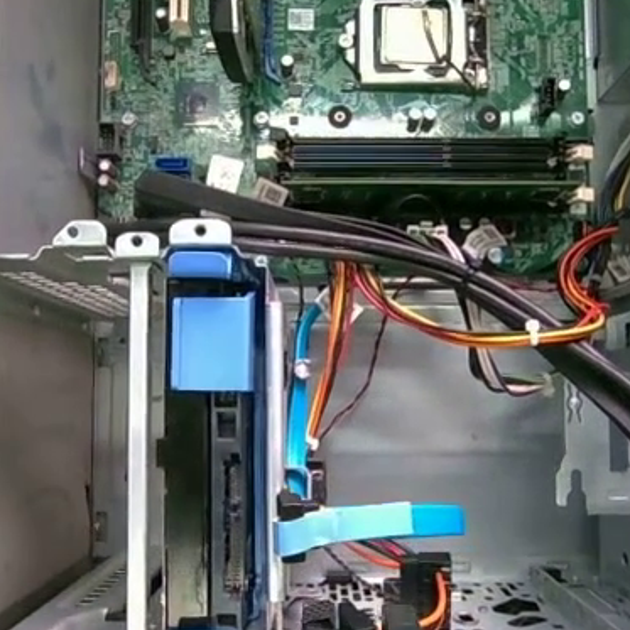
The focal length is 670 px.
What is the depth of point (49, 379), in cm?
28.0
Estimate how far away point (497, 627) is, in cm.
26.2
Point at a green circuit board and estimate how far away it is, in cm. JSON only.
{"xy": [173, 105], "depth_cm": 33.2}
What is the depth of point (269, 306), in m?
0.20
